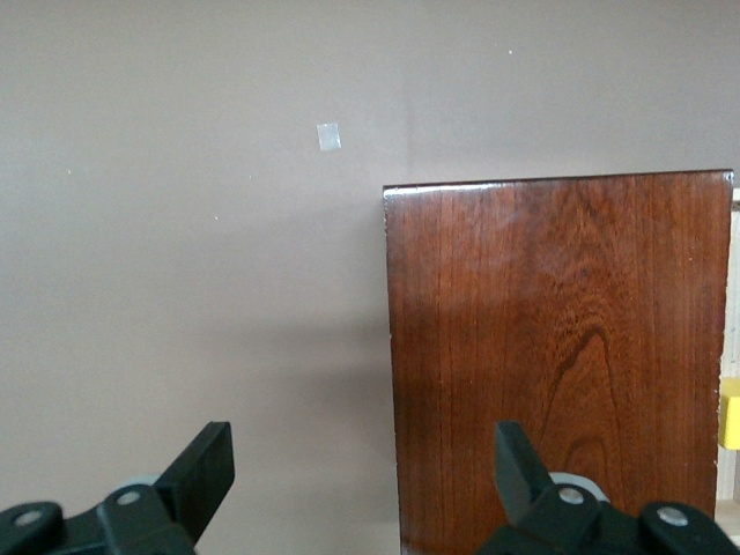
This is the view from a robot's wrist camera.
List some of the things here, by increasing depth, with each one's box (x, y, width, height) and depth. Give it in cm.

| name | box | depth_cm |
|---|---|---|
| brown wooden board | [384, 171, 348, 384] | 33.6 |
| clear tape piece | [317, 123, 24, 28] | 52.7 |

